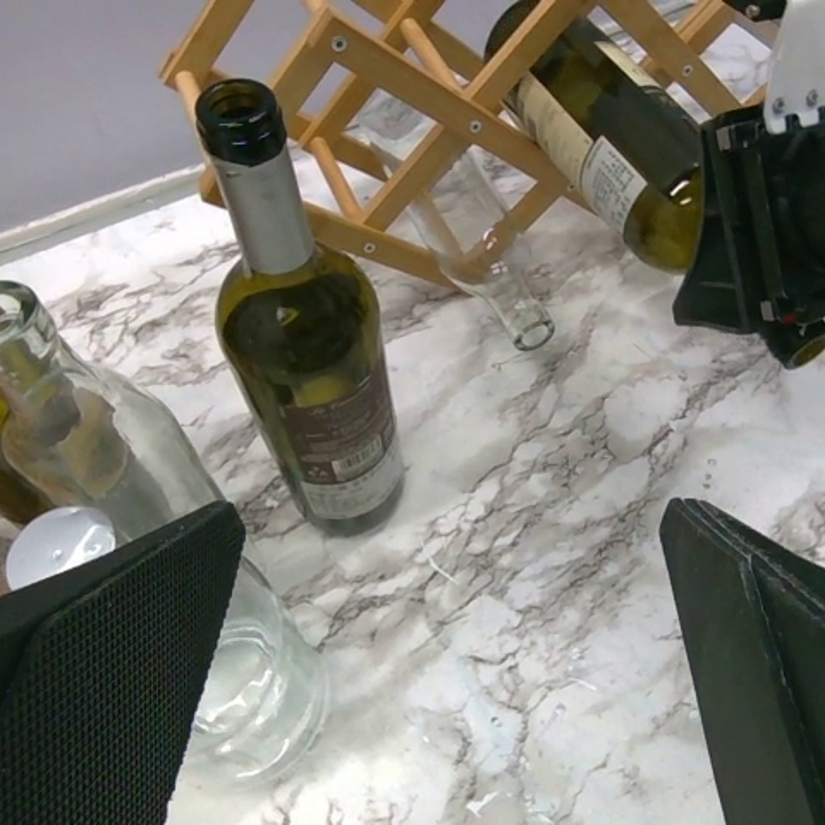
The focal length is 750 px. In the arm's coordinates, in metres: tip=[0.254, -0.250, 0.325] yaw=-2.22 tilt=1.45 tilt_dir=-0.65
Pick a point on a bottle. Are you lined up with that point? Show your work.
Bottle: at (296, 293)
Where the gripper would land if lowered straight down: (458, 765)
Error right in the picture ≈ -0.067 m
Error up in the picture ≈ 0.146 m
Picture right, in the arm's axes = (cos(yaw), sin(yaw)) = (cos(-2.22), sin(-2.22)) = (-0.605, -0.797)
Picture up, in the arm's axes = (-sin(yaw), cos(yaw)) = (0.797, -0.605)
Move = error right × picture right + error up × picture up = -0.067 × (-0.605, -0.797) + 0.146 × (0.797, -0.605) = (0.157, -0.035) m
Goal = tip + move = (0.254, -0.250) + (0.157, -0.035) = (0.411, -0.285) m
Distance to move = √(0.157² + (-0.035)²) = 0.161 m
Lined up (within 0.02 m)? 0.161 ≥ 0.02, so no
